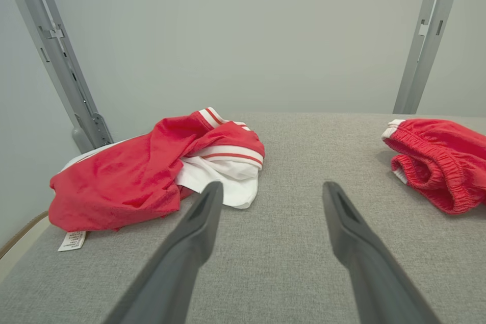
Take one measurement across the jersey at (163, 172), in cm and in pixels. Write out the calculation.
True span ≈ 22.9 cm
Opposite edges: (53, 198), (264, 149)
Span in pixels = √((264 − 53)² + (198 − 149)²) = 217 px
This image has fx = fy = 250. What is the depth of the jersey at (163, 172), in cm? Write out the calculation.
Depth = focal length × true span ÷ span in pixels = 250 × 22.9 ÷ 217 = 26.4 cm
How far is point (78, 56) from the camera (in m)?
0.723
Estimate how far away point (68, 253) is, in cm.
23.9
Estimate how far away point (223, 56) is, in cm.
70.2
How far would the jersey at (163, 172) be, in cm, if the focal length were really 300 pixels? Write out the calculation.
Depth = focal length × true span ÷ span in pixels = 300 × 22.9 ÷ 217 = 31.7 cm
